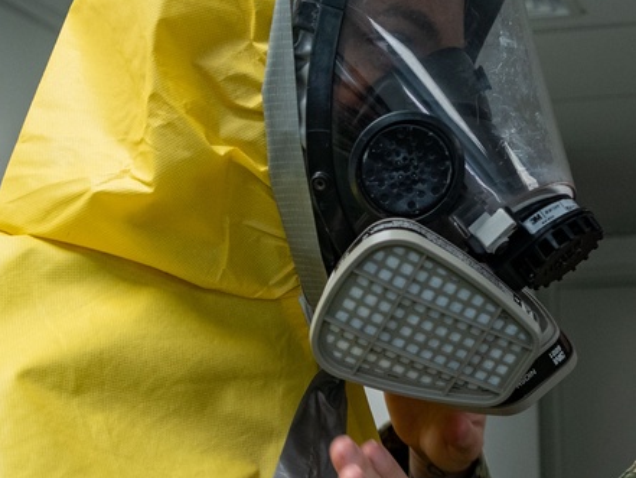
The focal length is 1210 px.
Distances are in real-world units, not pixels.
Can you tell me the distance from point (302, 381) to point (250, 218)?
13cm

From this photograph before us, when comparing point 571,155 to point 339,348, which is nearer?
point 339,348

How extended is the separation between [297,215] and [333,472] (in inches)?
7.8

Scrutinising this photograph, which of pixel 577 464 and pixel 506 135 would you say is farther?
pixel 577 464

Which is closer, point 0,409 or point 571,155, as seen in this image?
point 0,409

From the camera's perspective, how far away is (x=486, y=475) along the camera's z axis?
134cm

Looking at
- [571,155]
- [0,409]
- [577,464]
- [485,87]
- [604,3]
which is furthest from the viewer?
[577,464]

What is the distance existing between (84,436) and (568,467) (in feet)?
18.9

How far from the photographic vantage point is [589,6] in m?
3.15

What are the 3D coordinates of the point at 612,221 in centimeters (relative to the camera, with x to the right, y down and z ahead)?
(146, -9, 592)

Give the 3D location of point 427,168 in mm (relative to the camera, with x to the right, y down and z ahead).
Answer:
(75, -48, 834)

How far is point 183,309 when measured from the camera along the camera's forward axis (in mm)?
872

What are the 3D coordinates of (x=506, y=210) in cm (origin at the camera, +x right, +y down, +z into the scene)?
(13, -2, 84)

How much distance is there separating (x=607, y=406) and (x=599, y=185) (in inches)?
64.9

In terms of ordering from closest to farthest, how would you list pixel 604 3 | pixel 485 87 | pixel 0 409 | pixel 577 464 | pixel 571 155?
pixel 0 409
pixel 485 87
pixel 604 3
pixel 571 155
pixel 577 464

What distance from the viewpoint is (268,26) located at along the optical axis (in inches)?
34.5

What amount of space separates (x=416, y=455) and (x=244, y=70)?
1.89 ft

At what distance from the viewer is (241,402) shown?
34.5 inches

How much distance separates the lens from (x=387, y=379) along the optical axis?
827 mm

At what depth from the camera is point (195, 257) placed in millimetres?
865

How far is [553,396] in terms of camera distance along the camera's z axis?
6235 mm

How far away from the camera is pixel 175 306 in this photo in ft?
2.85

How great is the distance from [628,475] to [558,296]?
5.14 metres
